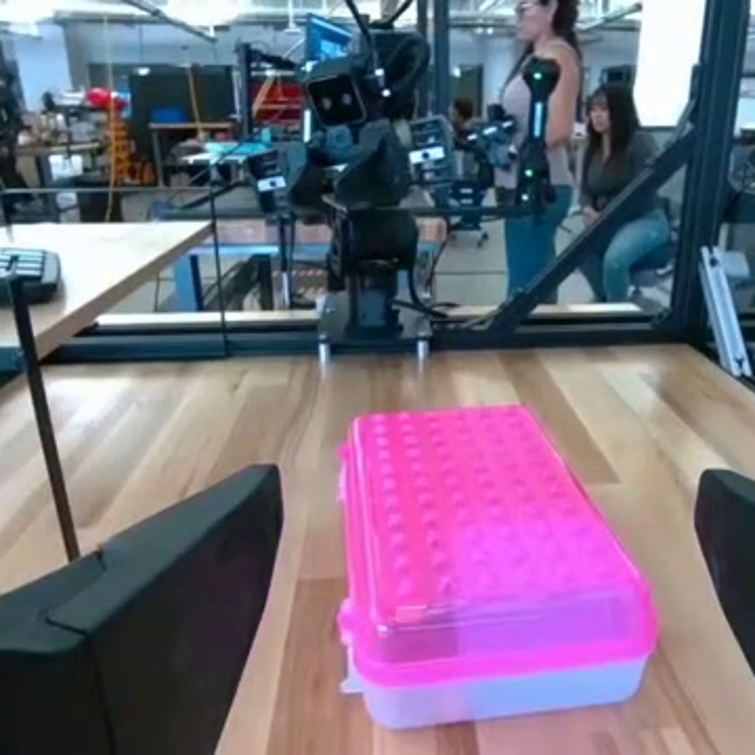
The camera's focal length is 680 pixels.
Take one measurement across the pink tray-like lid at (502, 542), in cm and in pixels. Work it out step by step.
Physical size ~ 12.1 cm
Endpoints: (346, 552), (612, 536)
Size in pixels = sqrt((612 - 346)**2 + (552 - 536)**2) = 266 px
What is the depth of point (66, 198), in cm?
302.3
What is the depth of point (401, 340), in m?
0.732
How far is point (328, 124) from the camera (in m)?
0.605
